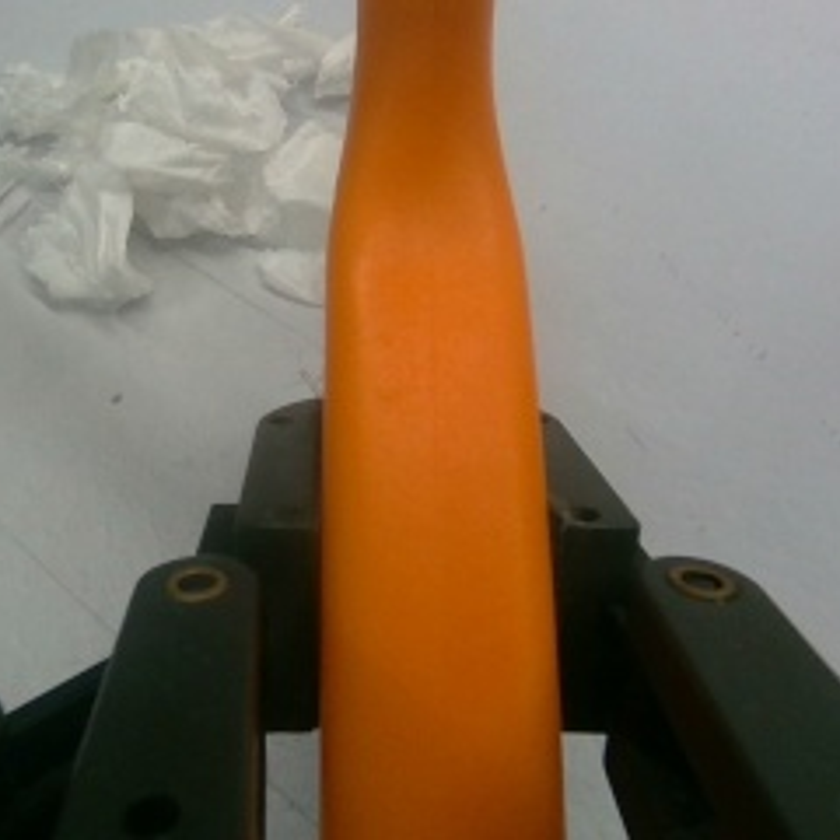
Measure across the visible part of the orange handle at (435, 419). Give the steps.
Actual size ≈ 2.2 cm
Opposite edges: (327, 419), (537, 419)
Size in the image = 537 - 327 = 210 px
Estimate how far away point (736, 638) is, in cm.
6.3
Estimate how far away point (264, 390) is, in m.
0.21
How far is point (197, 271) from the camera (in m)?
0.23
